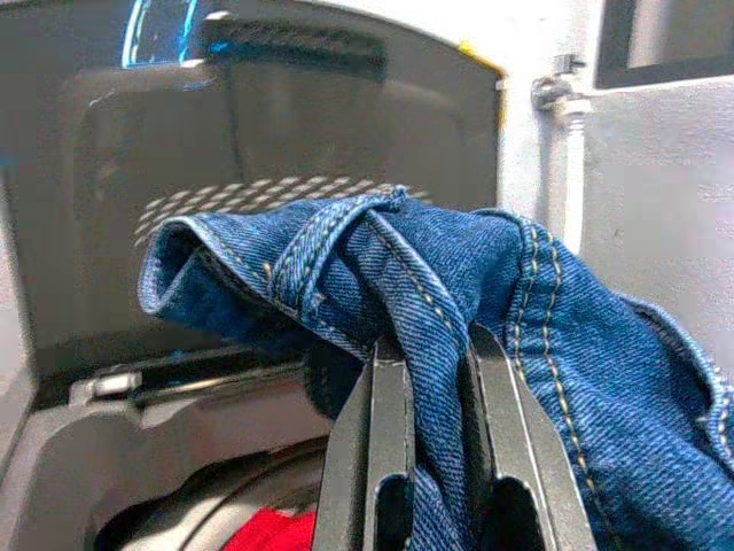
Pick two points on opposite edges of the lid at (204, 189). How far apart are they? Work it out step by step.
Real size ≈ 41.7 cm
Endpoints: (7, 189), (494, 189)
Size in pixels = 494 - 7 = 487 px
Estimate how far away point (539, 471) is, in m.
0.066
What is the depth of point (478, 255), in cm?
11.0
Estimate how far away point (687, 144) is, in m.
0.647
